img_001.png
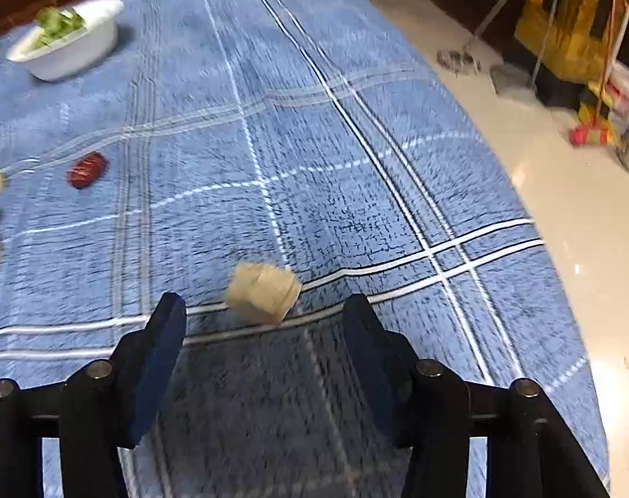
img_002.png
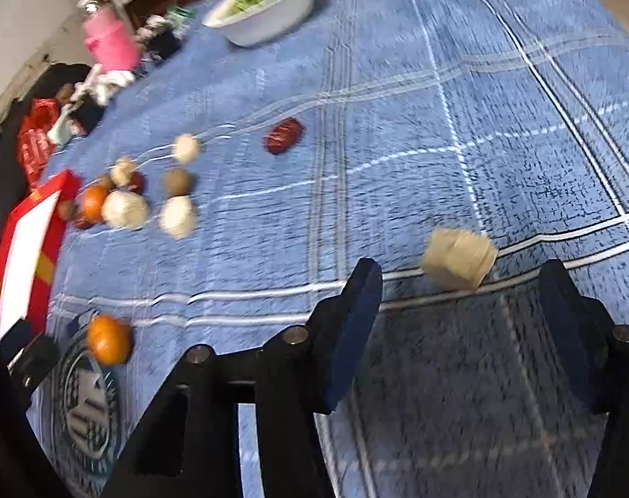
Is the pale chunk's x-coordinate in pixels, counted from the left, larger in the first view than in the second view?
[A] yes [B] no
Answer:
[B]
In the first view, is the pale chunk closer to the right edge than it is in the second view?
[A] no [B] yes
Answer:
[A]
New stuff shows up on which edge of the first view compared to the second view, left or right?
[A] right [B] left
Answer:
[A]
